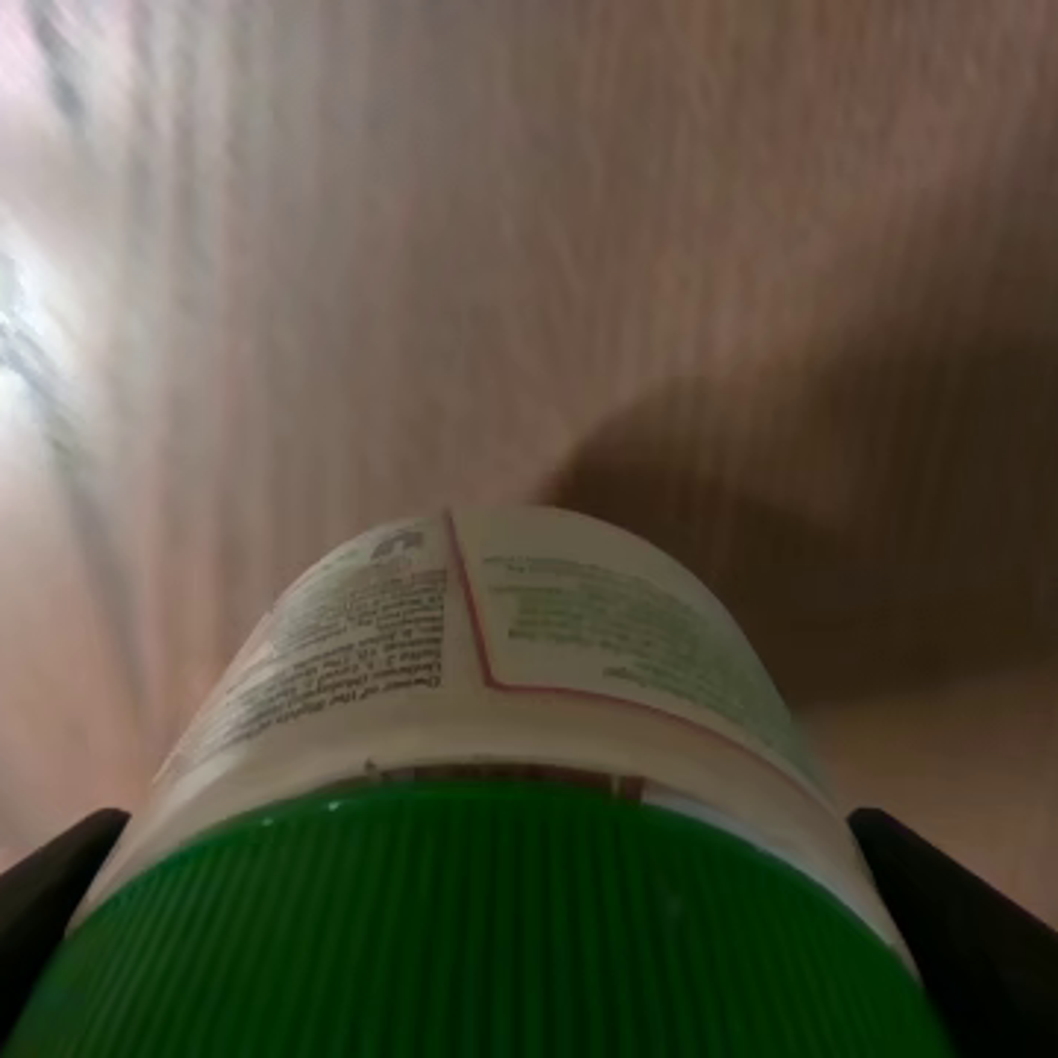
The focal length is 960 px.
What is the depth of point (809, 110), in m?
0.14
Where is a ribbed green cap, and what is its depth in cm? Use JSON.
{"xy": [398, 915], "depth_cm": 5.5}
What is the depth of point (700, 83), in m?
0.14
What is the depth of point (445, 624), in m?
0.08
